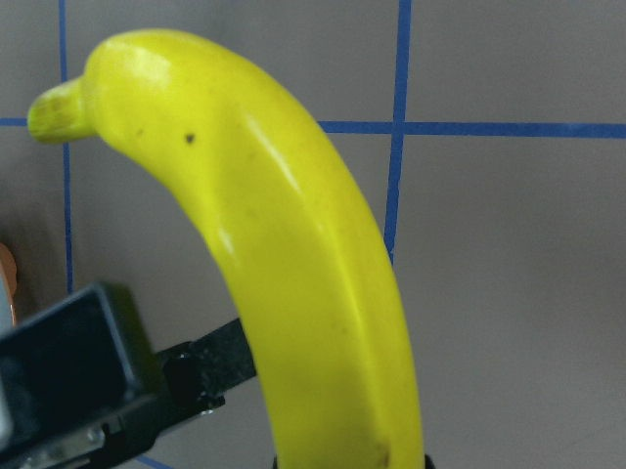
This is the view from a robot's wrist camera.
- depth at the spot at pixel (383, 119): 37.7 centimetres.
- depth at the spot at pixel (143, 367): 7.1 centimetres.
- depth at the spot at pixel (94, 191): 52.8 centimetres.
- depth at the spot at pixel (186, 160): 9.0 centimetres.
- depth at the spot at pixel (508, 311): 35.5 centimetres.
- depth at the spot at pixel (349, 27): 38.0 centimetres.
